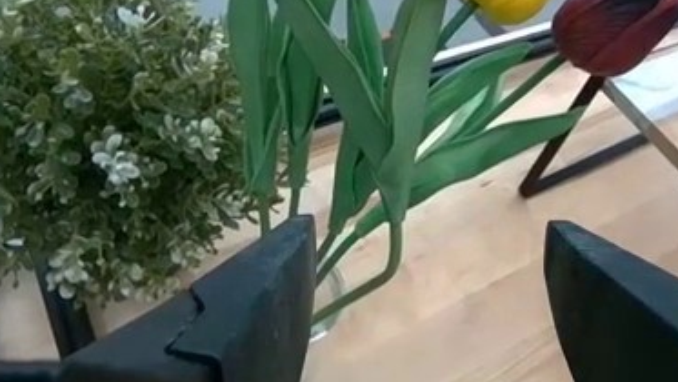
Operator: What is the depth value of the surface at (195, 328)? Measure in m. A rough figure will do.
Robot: 0.07 m.
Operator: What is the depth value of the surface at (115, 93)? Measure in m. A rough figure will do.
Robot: 0.27 m.
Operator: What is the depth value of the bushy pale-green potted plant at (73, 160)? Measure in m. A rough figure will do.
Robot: 0.25 m.
